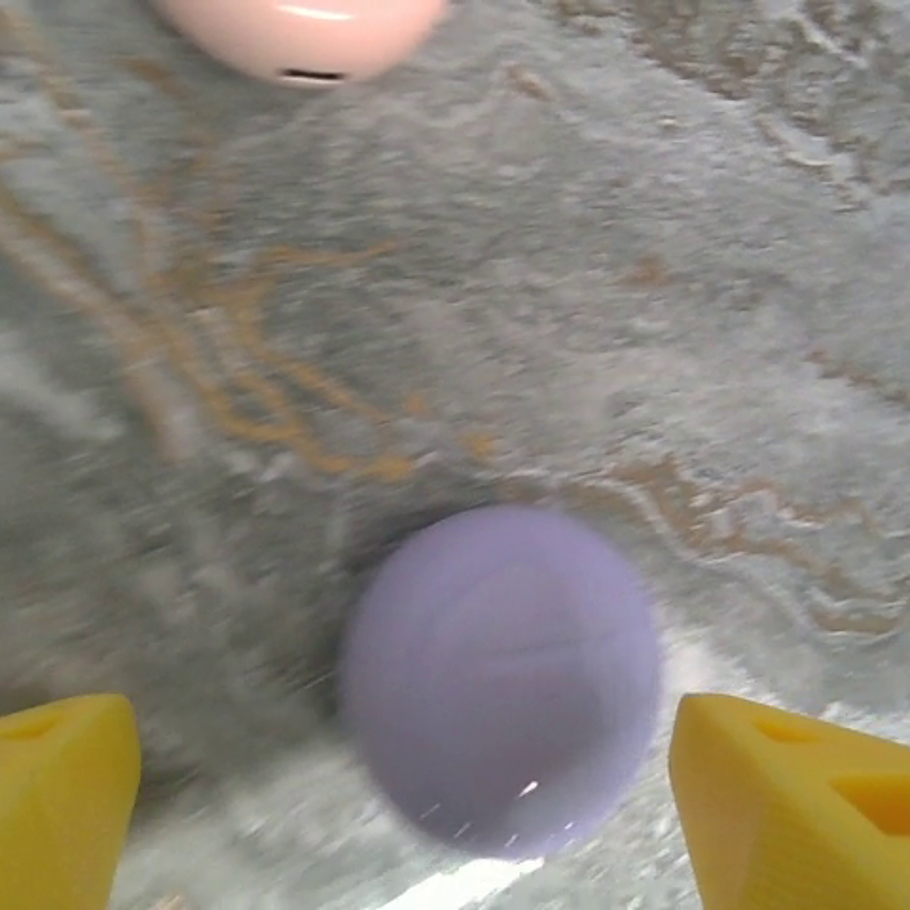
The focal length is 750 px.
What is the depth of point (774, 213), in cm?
15.0
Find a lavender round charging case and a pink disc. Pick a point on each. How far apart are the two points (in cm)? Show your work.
Lavender round charging case: pixel (501, 673), depth ≈ 10.0 cm
Pink disc: pixel (296, 29), depth ≈ 9.5 cm
Offset across the image ≈ 8.8 cm
Depth offset = 10.0 − 9.5 = 0.5 cm
Straight-line distance = √(offset across the image² + depth offset²) = √(8.8² + 0.5²) = 8.8 cm
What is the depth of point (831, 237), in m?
0.157
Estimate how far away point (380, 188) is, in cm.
11.6
